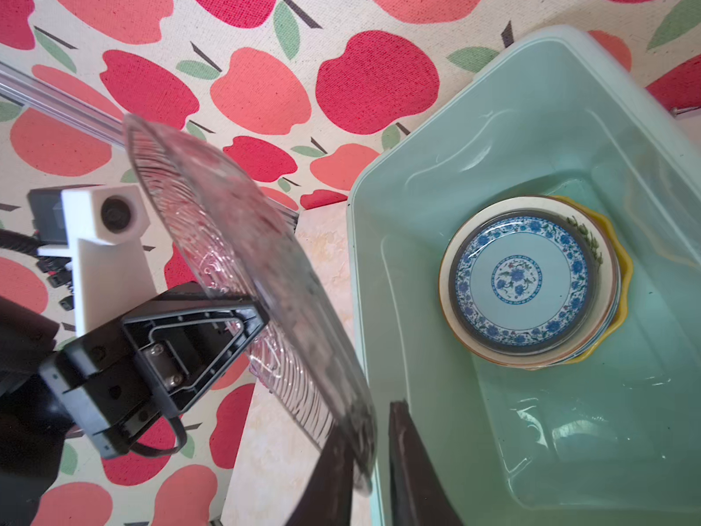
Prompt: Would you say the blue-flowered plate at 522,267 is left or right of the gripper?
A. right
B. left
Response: A. right

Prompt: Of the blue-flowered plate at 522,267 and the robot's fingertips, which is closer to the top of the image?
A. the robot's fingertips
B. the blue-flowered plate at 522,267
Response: B. the blue-flowered plate at 522,267

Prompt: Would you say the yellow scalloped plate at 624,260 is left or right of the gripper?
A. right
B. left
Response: A. right

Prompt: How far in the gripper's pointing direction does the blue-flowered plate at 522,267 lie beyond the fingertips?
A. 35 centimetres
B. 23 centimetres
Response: B. 23 centimetres

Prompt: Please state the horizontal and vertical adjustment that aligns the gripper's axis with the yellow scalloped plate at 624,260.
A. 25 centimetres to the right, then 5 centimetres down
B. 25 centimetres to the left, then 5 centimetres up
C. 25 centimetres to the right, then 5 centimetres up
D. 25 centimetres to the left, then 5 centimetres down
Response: A. 25 centimetres to the right, then 5 centimetres down

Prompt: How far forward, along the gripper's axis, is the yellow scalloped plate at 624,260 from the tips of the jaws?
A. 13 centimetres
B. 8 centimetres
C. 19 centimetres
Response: C. 19 centimetres

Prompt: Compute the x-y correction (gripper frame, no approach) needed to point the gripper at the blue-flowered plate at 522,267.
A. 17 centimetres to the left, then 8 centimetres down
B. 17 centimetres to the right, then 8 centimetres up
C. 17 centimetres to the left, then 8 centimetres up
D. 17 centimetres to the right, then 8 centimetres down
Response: D. 17 centimetres to the right, then 8 centimetres down

